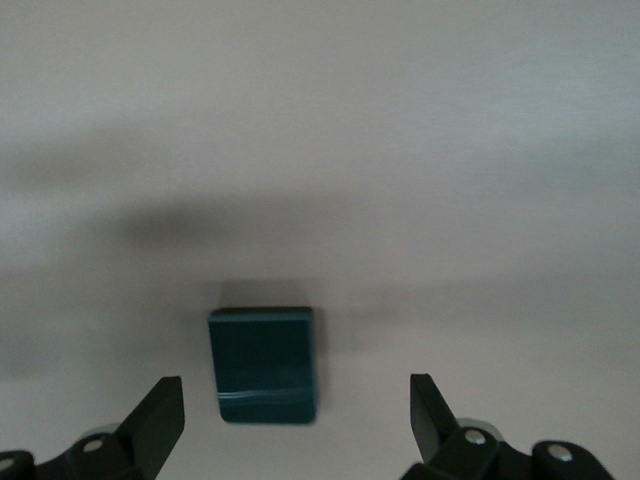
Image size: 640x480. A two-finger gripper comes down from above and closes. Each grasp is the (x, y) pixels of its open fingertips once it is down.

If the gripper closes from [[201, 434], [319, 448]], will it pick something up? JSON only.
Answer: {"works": false, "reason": "misses"}

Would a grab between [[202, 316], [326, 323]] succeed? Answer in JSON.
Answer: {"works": true}

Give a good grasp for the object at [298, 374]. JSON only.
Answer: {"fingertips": [[207, 363], [331, 365]]}

